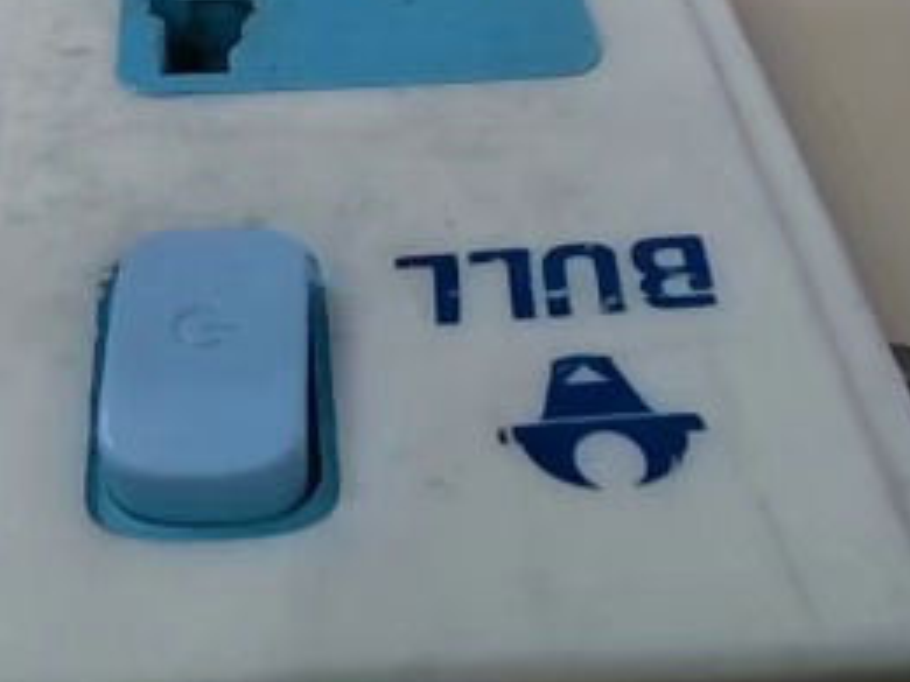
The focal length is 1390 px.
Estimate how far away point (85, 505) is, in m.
0.066
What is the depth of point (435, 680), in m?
0.060
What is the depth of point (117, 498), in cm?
6.5
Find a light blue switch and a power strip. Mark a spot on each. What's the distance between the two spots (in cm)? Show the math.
Light blue switch: at (201, 379), depth ~ 6.7 cm
Power strip: at (421, 526), depth ~ 6.4 cm
Difference across the image ~ 1.2 cm
Depth difference = 6.7 - 6.4 = 0.3 cm
Distance = sqrt(difference across the image**2 + depth difference**2) = sqrt(1.2**2 + 0.3**2) = 1.2 cm
